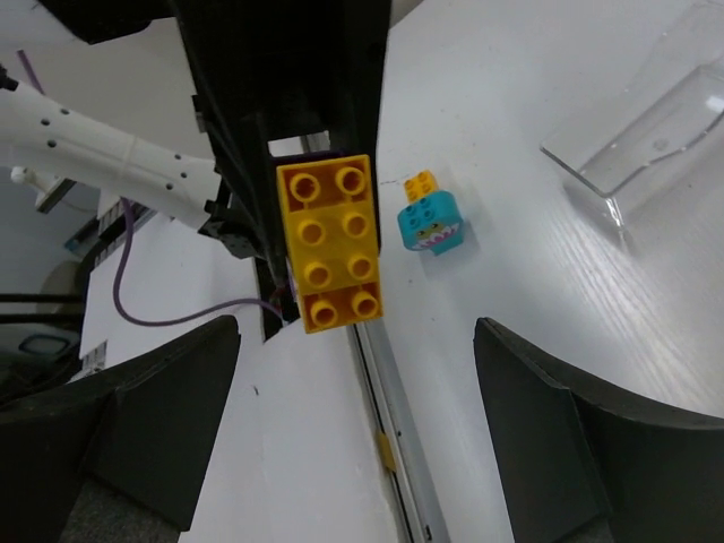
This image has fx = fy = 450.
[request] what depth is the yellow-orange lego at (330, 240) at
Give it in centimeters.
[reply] 15.7 centimeters.
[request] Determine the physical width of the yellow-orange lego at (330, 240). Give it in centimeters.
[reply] 3.2 centimeters.
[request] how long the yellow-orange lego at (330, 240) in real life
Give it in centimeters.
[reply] 6.2 centimeters.
